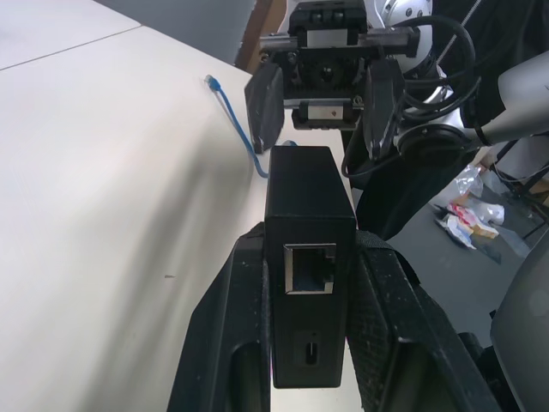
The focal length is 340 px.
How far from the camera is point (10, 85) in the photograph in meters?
0.29

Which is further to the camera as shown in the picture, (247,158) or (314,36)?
(247,158)

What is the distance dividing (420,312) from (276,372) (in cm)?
4.6

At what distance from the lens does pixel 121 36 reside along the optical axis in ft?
1.56

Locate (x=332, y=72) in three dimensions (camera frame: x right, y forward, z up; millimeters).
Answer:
(29, 166, 67)

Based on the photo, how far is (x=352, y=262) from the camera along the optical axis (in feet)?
0.26

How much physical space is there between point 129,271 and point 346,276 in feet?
0.56

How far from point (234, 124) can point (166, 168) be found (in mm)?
139

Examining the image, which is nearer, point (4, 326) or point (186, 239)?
point (4, 326)

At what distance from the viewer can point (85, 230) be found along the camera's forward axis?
21.8cm

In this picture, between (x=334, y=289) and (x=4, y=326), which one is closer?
(x=334, y=289)

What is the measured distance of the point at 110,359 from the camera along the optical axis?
0.17 m

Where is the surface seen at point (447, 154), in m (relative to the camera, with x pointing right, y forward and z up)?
(0.175, 0.341, 0.053)

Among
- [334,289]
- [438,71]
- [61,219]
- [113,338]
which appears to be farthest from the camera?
[438,71]

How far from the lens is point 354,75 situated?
0.17 metres

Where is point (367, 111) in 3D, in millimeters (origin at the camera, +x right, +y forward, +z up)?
(39, 141, 40)

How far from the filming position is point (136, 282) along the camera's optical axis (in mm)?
206

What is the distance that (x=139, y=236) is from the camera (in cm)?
23.3

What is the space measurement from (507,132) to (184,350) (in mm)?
363

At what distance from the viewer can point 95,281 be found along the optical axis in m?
0.20

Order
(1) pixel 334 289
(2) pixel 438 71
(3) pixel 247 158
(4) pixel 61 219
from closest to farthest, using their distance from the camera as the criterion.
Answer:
1. (1) pixel 334 289
2. (4) pixel 61 219
3. (2) pixel 438 71
4. (3) pixel 247 158

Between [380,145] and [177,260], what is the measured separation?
16.5 cm
